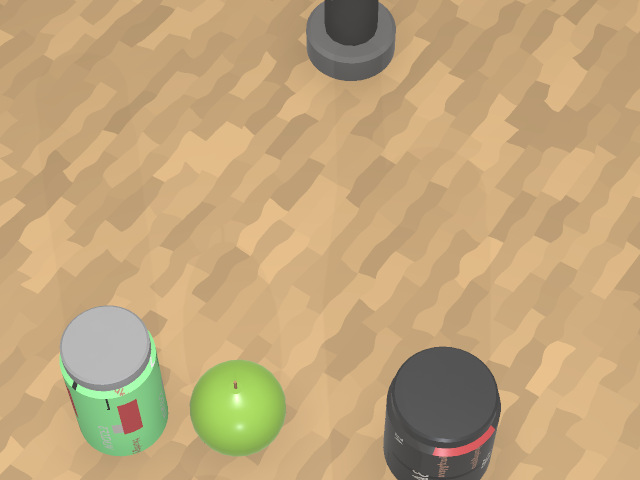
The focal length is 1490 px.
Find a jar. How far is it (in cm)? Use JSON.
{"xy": [114, 380], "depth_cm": 112.2}
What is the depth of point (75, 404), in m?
1.171
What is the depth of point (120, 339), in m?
1.140
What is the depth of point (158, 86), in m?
1.438
